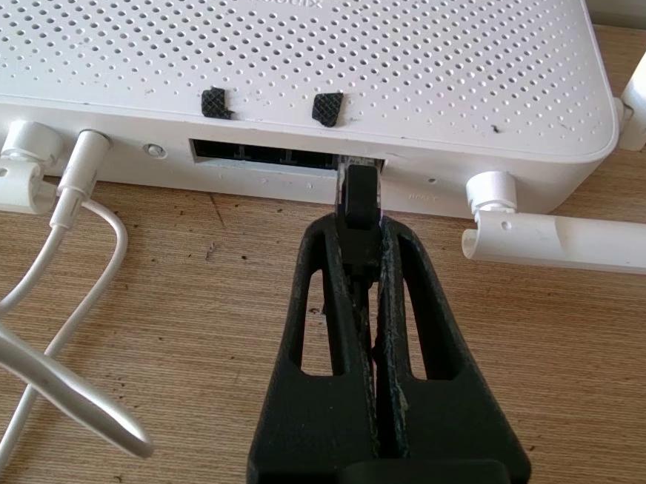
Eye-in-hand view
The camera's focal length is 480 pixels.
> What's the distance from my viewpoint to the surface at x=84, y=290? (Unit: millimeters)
It's 143 mm away.
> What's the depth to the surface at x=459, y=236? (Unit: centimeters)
It's roughly 16.4 cm from the lens.
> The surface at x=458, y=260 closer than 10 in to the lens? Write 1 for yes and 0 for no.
1
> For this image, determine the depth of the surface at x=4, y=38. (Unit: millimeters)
Roughly 137 mm.
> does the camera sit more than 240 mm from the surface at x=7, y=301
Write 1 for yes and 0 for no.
0
